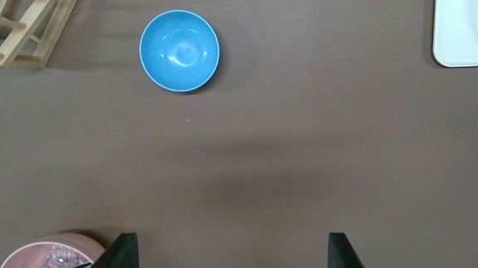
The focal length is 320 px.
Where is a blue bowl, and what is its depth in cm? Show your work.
Position in the image: (178, 47)
Edges: (150, 22), (208, 79)
Apparent size = sqrt((208 - 150)**2 + (79 - 22)**2) = 81 px
Actual size ~ 13.3 cm
Distance from the camera = focal length * actual size / apparent size = 320 * 13.3 / 81 = 52.5 cm
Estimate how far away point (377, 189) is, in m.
0.62
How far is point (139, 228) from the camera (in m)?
0.64
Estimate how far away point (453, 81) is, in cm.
58.6
